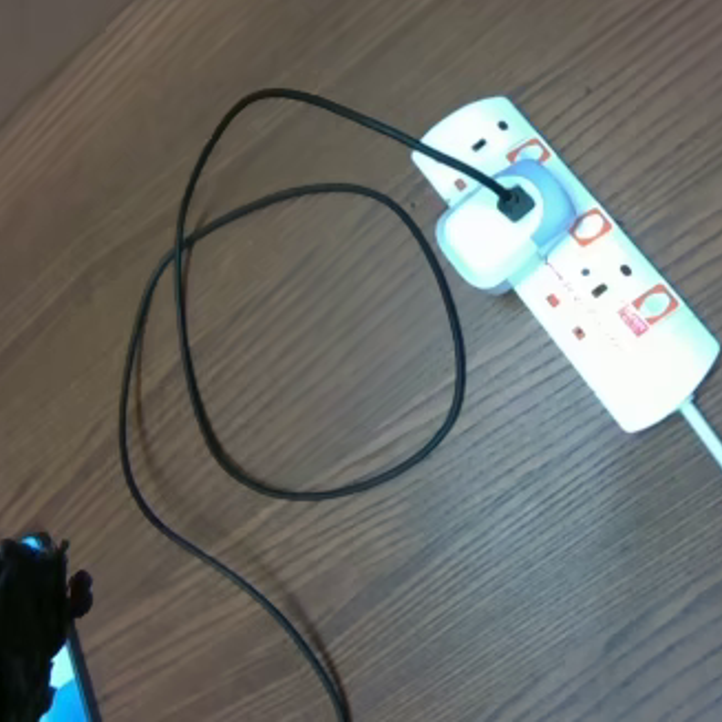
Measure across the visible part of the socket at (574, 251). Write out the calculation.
True size: about 6.6 cm
Edges: (520, 295), (615, 220)
Apparent size = sqrt((615 - 520)^2 + (295 - 220)^2) = 121 px
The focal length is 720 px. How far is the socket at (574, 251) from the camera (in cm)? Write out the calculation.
Distance = focal length * true size / apparent size = 720 * 6.6 / 121 = 39.3 cm
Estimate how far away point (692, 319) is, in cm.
36.7
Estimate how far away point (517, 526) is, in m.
0.403
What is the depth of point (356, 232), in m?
0.457
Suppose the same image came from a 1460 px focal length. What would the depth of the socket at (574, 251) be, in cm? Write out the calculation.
Distance = focal length * true size / apparent size = 1460 * 6.6 / 121 = 79.6 cm
